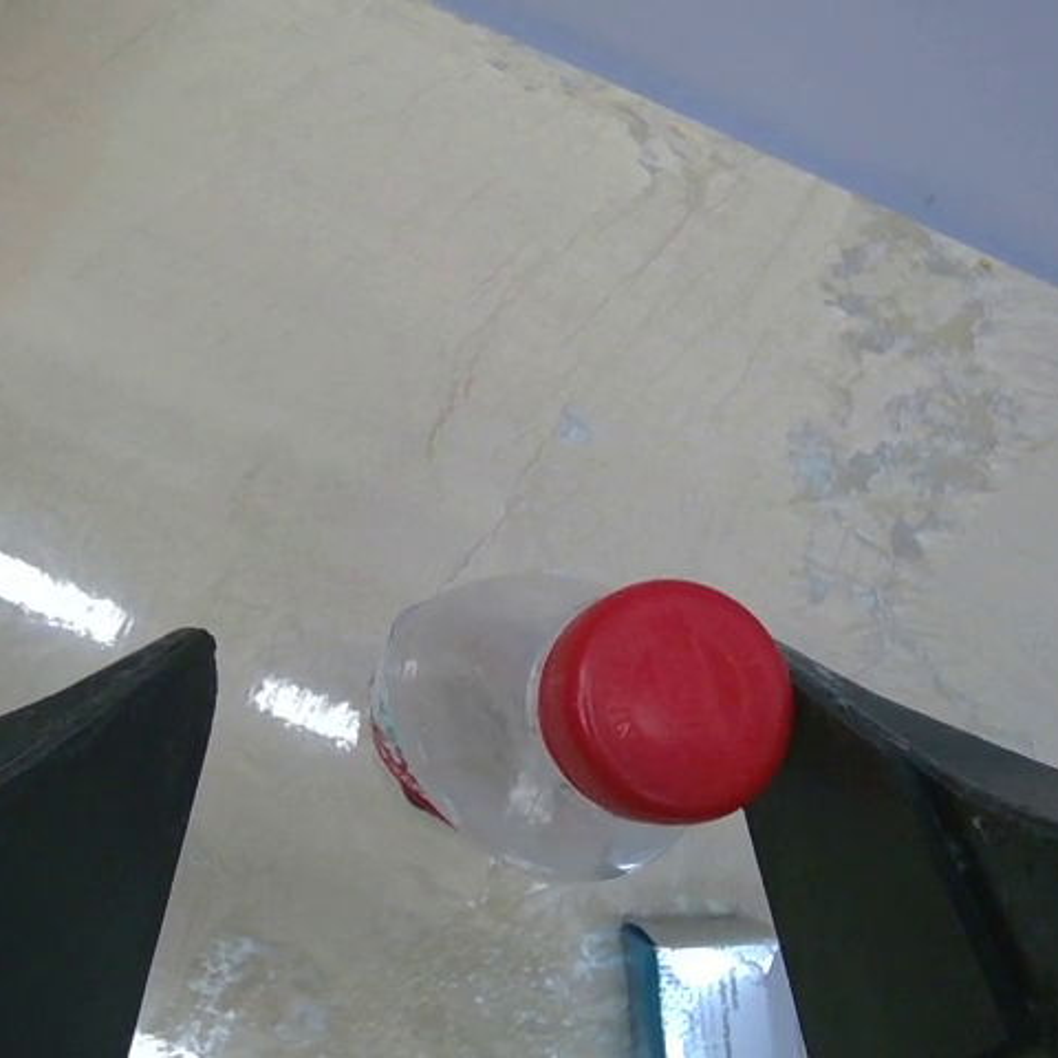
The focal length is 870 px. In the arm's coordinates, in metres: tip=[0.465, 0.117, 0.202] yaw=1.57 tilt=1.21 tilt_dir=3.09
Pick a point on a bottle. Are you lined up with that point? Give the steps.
Bottle: pixel (574, 721)
Where the gripper would land if lowered straight down: (395, 747)
Offset right in the image ≈ 0.007 m
Offset up in the image ≈ -0.018 m, after correcting for the viewing angle (in raw pixels, the point is above the landing spot)
Image right, in the arm's axes = (cos(yaw), sin(yaw)) = (cos(1.57), sin(1.57)) = (0.001, 1.000)
Image up, in the arm's axes = (-sin(yaw), cos(yaw)) = (-1.000, 0.001)
Move = offset right * image right + offset up * image up = 0.007 * (0.001, 1.000) + (-0.018) * (-1.000, 0.001) = (0.018, 0.007) m
Target = tip + move = (0.465, 0.117) + (0.018, 0.007) = (0.483, 0.124) m
Distance to move = sqrt(0.018^2 + 0.007^2) = 0.019 m
Lined up (within 0.02 m)? 0.019 < 0.02, so yes
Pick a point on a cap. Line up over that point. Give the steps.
Cap: pixel (662, 688)
Where the gripper would land if lowered straight down: (395, 747)
Offset right in the image ≈ 0.017 m
Offset up in the image ≈ -0.014 m, after correcting for the viewing angle (in raw pixels, the point is above the landing spot)
Image right, in the arm's axes = (cos(yaw), sin(yaw)) = (cos(1.57), sin(1.57)) = (0.001, 1.000)
Image up, in the arm's axes = (-sin(yaw), cos(yaw)) = (-1.000, 0.001)
Move = offset right * image right + offset up * image up = 0.017 * (0.001, 1.000) + (-0.014) * (-1.000, 0.001) = (0.014, 0.017) m
Target = tip + move = (0.465, 0.117) + (0.014, 0.017) = (0.479, 0.134) m
Distance to move = sqrt(0.014^2 + 0.017^2) = 0.022 m
Already lined up (within 0.02 m)? 0.022 >= 0.02, so no
